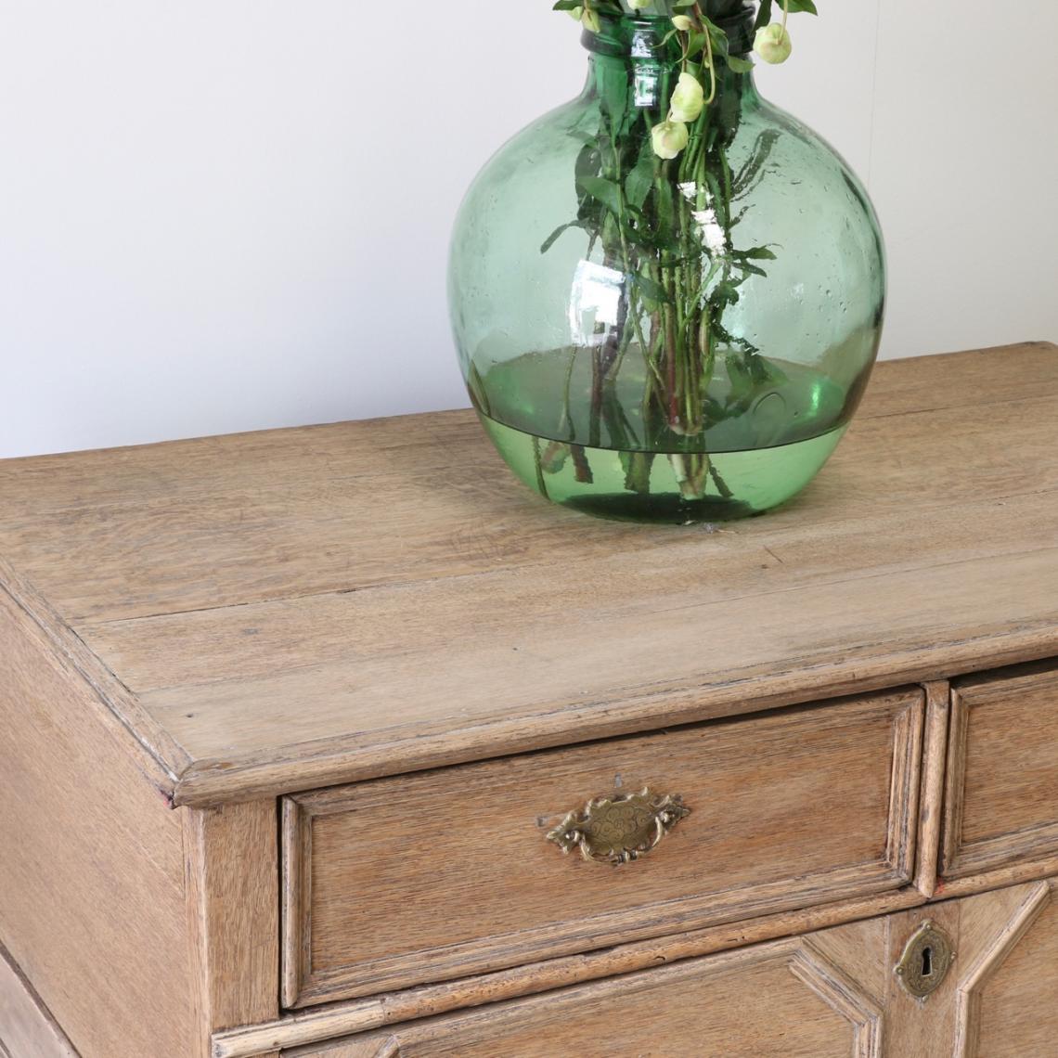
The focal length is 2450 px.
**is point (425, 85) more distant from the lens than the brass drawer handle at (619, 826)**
Yes

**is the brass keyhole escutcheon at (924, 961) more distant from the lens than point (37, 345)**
No

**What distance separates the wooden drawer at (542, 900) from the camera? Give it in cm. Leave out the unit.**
145.6

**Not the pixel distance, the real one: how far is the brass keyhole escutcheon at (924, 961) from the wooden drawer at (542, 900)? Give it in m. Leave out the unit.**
0.284

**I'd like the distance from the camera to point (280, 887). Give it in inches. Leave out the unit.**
54.6

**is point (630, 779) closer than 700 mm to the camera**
No

